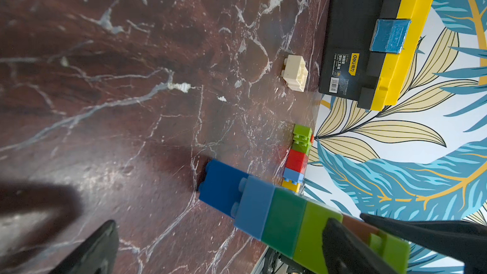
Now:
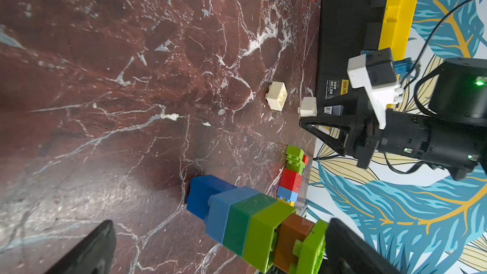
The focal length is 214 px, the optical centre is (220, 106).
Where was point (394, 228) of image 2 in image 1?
[391, 205]
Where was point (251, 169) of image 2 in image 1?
[263, 152]
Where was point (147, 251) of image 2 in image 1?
[153, 263]
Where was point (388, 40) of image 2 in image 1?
[408, 7]
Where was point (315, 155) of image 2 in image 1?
[315, 134]
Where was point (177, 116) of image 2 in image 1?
[189, 87]
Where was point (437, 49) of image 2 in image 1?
[449, 22]
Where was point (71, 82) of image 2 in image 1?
[15, 13]
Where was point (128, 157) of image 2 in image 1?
[124, 144]
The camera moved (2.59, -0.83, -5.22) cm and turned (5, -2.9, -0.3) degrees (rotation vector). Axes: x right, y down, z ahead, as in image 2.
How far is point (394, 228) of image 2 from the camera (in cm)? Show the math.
Match in image 1: (391, 205)
Lens distortion: small, but non-square pixels can throw off triangulation
Estimated depth ≈ 66.0 cm
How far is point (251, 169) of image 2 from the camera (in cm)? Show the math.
Match in image 1: (263, 152)
Lens distortion: small
With the camera's turn undone = (263, 152) rotated by (-5, 2.9, 0.3) degrees = (275, 173)
Shift in x = 275 - 251 = 24 px
Pixels from centre = 275 - 220 = 55 px
Depth = (focal length × move right - pixels from centre × move ahead) / shift = (214 × 2.59 - 55 × (-5.22)) / 24 = (554.26 - (-287.1)) / 24 = 841.36 / 24 = 35.1 cm
